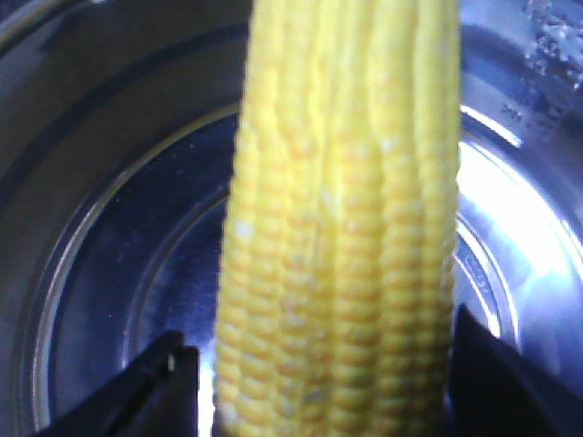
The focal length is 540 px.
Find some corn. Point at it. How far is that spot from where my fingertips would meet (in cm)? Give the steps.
Where the fingertips would meet: at (325, 366), depth ≈ 11.7 cm
Corn: at (335, 294), depth ≈ 9.0 cm
Ahead = object depth − fingertip depth = 9.0 − 11.7 = -2.7 cm
Right of the fingertips ≈ 0.1 cm
Down from the fingertips ≈ -1.9 cm
Total distance = √(ahead² + right² + down²) = √((-2.7)² + 0.1² + (-1.9)²) = 3.3 cm
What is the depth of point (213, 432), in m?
0.102
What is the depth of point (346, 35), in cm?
9.0
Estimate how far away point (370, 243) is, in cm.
9.1
